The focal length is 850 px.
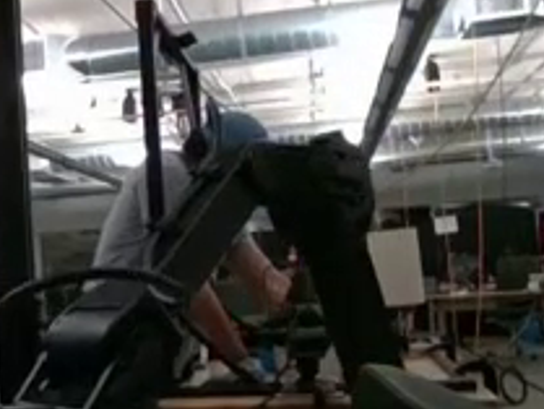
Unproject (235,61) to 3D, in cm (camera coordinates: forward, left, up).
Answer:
(562.5, 25.8, 92.4)

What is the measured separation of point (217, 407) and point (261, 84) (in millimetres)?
4049

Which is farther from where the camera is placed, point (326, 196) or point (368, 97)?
point (368, 97)

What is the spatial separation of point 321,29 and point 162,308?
17.313 feet

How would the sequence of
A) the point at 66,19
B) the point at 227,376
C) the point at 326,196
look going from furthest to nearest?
the point at 66,19
the point at 227,376
the point at 326,196

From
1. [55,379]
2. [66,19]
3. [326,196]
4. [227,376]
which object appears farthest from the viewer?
[66,19]

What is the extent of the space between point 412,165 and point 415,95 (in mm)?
478

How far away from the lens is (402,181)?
615.9cm

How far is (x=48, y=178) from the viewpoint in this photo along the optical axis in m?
5.501

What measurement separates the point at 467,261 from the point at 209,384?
14.310ft

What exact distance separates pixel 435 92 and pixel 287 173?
572.5 centimetres

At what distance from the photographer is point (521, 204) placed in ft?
20.831

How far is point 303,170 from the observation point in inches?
25.35

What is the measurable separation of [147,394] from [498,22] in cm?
522.9

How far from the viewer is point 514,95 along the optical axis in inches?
247.92

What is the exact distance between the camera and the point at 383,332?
0.711m

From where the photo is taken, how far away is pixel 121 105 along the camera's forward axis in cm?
564.5

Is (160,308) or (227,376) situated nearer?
(160,308)

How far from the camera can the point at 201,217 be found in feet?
1.941

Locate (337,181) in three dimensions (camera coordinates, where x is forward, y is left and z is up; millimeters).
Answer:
(659, -45, 17)

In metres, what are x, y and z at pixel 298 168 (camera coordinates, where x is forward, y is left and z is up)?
(0.642, -0.016, 0.026)

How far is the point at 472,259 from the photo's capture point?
246.69 inches

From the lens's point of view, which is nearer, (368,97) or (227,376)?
(227,376)
